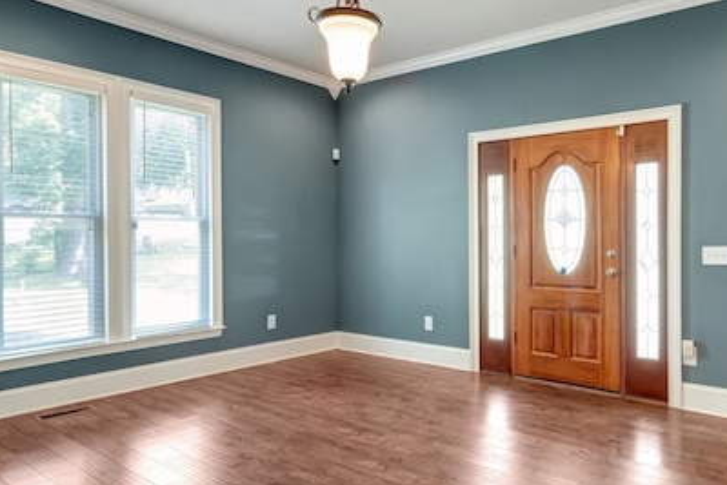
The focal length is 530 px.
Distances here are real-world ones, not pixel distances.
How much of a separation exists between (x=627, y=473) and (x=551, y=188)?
249 centimetres

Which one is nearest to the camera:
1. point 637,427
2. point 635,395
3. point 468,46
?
point 637,427

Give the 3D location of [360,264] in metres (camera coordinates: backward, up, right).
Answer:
(-6.00, -0.26, 0.00)

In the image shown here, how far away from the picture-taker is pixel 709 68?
3585mm

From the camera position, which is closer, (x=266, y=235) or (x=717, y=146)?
(x=717, y=146)

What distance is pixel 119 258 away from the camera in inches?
179

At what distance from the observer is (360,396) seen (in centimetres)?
423

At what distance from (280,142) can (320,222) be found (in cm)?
96

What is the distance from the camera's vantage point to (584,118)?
13.8 ft

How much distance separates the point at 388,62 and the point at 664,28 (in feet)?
8.57

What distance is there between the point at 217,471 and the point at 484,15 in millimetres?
3720

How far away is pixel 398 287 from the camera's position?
220 inches

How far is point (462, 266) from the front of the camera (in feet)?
16.5

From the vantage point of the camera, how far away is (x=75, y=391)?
433cm

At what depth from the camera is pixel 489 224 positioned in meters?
4.88

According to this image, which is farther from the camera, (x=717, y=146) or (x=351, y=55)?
(x=717, y=146)

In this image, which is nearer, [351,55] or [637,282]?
[351,55]

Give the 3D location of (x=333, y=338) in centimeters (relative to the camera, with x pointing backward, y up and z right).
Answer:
(-613, -111, -31)

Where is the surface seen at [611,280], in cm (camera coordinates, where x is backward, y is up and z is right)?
(-400, -30, 197)

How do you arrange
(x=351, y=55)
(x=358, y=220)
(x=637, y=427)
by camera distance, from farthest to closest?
(x=358, y=220) → (x=637, y=427) → (x=351, y=55)

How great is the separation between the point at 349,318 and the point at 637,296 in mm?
3186

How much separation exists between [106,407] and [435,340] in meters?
2.83

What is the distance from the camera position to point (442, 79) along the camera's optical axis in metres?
5.27
